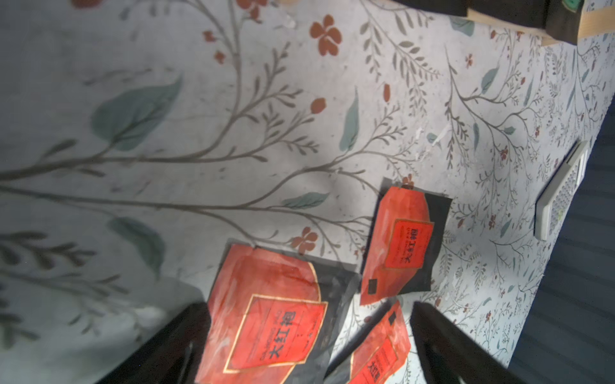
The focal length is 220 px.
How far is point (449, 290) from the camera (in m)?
0.231
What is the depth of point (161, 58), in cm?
7.2
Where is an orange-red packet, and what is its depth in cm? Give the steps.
Position in the image: (413, 212)
Opposite edges: (393, 296), (418, 191)
Size in the image = √((418 − 393)² + (296 − 191)²) = 108 px
Physical size ≈ 7.9 cm
Depth = focal length × physical size ÷ size in the image = 220 × 7.9 ÷ 108 = 16.1 cm
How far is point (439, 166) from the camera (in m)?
0.172
